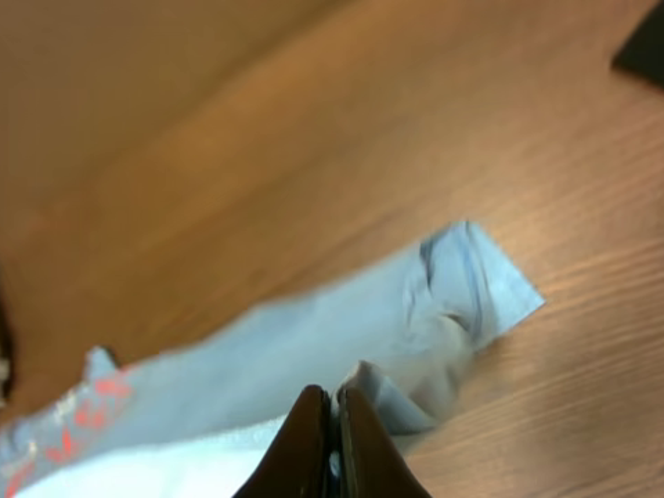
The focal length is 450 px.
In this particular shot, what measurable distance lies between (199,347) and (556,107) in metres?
0.455

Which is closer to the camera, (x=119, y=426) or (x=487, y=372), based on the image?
(x=487, y=372)

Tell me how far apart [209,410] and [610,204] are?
447 millimetres

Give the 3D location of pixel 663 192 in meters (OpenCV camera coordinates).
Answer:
(0.275, -0.047, 0.368)

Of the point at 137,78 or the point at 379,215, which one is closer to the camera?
the point at 379,215

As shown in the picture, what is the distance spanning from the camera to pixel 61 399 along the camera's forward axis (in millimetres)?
611

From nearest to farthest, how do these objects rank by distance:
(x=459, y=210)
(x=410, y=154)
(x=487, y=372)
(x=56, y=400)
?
(x=487, y=372) → (x=459, y=210) → (x=410, y=154) → (x=56, y=400)

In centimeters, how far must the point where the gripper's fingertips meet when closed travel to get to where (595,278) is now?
36.3

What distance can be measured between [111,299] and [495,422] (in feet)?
1.617

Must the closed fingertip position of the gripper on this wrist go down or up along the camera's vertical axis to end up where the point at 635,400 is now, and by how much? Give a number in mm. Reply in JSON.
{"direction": "down", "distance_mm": 87}

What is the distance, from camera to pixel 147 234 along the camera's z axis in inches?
23.18

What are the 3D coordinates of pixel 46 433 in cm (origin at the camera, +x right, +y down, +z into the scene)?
(-38.1, 24.7, 59.5)

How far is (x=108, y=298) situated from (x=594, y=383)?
0.569 metres

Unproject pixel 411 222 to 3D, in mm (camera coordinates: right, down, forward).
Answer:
(80, -27, 450)

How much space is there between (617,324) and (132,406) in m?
0.529

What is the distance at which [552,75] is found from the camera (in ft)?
1.361

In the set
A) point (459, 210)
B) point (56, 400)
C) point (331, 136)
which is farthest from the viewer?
point (56, 400)

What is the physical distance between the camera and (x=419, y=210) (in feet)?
1.472

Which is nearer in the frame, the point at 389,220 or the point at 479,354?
the point at 479,354

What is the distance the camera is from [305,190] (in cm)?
50.4

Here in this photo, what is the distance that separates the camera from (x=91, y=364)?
0.594m

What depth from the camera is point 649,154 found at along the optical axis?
14.80 inches

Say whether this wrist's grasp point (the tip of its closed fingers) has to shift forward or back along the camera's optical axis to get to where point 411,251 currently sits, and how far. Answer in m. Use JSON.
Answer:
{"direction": "forward", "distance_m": 0.350}

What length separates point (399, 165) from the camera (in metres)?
0.464

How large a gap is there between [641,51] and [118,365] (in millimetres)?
659

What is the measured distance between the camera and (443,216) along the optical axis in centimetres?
43.8

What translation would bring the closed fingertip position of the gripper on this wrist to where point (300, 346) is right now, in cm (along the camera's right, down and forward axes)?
(-3.2, 6.7, 37.2)
